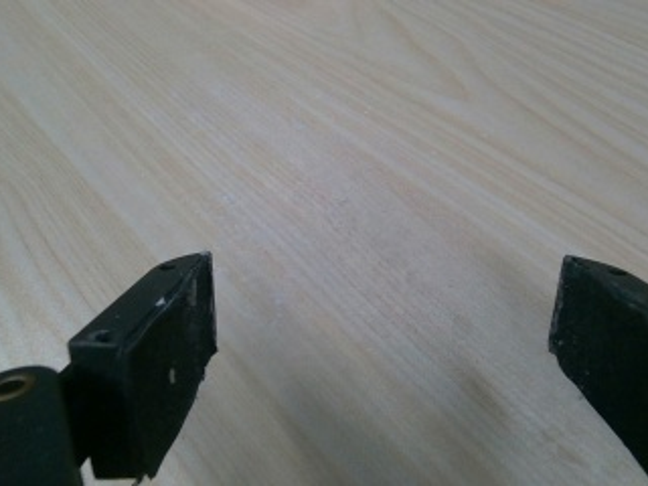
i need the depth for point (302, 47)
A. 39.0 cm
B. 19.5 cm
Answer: B
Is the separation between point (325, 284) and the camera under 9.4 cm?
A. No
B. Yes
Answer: A
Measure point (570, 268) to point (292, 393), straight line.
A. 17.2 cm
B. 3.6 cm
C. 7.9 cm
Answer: C
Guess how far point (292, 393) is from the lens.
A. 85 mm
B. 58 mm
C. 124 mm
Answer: C
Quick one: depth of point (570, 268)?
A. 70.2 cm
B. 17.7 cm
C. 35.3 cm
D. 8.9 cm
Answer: D
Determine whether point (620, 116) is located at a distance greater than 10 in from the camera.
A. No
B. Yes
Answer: A
